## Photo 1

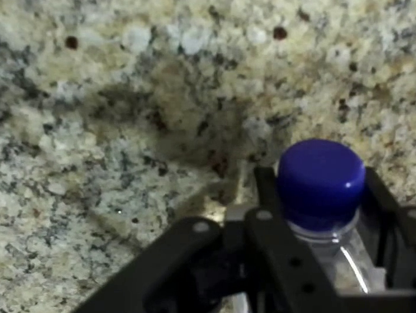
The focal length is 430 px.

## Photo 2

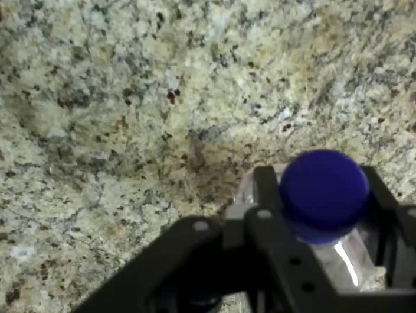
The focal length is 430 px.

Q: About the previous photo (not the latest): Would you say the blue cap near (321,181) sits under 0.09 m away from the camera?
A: No
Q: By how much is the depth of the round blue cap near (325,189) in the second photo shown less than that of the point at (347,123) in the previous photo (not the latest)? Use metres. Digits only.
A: 0.042
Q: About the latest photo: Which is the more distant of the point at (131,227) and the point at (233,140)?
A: point at (131,227)
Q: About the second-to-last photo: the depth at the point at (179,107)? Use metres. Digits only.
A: 0.173
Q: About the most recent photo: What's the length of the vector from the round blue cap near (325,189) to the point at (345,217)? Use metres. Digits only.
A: 0.010
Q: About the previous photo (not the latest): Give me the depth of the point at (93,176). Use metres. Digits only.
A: 0.194
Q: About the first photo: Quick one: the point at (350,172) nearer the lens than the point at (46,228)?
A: Yes
